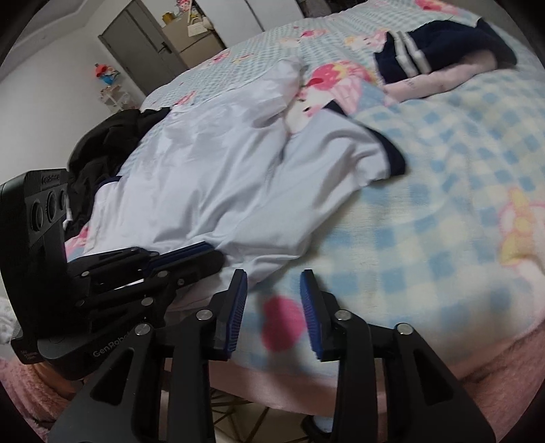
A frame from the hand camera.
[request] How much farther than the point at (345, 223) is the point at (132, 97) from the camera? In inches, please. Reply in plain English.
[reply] Approximately 75.3 in.
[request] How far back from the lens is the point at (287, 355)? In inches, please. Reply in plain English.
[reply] 4.1 in.
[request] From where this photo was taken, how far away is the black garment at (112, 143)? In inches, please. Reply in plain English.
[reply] 19.4 in from the camera.
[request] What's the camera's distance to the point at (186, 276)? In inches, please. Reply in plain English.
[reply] 5.0 in.
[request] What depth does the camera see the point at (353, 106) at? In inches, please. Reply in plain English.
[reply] 7.4 in from the camera.
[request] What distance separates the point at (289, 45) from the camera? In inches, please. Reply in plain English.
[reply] That's 20.9 in.
